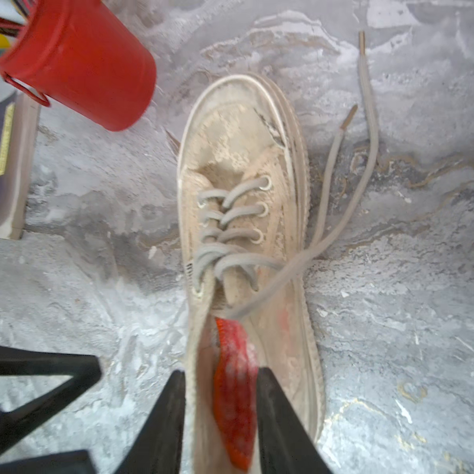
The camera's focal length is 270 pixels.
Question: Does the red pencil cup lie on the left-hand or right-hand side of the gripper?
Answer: Left

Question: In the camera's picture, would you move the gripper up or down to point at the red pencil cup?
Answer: Up

